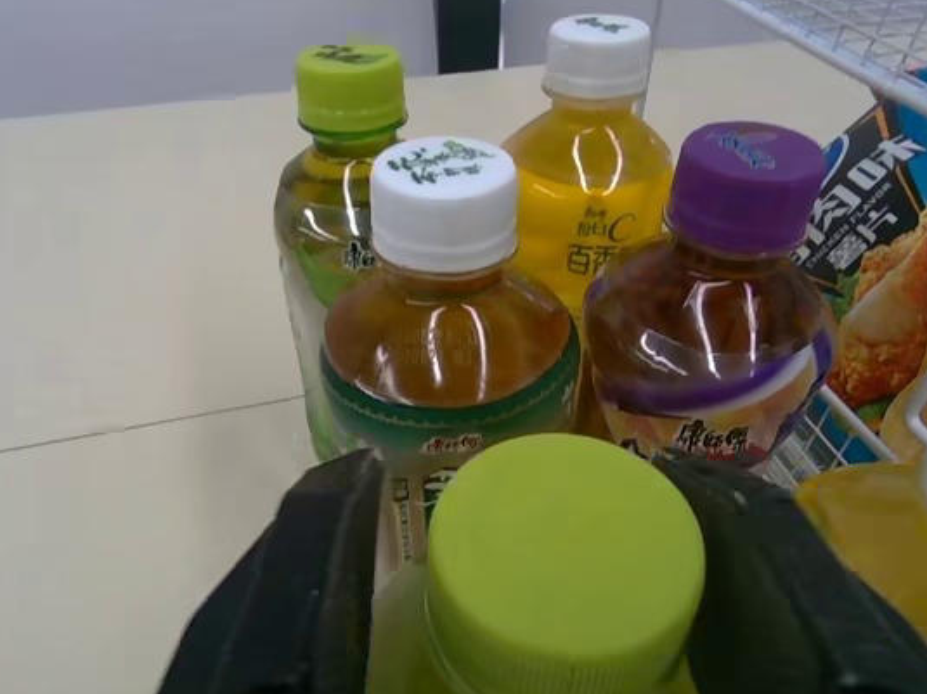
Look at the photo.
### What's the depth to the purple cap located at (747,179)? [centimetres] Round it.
13 cm

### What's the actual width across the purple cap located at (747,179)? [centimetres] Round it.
3 cm

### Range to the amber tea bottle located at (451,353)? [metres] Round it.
0.14 m

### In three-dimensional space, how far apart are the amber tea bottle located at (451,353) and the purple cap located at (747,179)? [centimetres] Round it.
7 cm

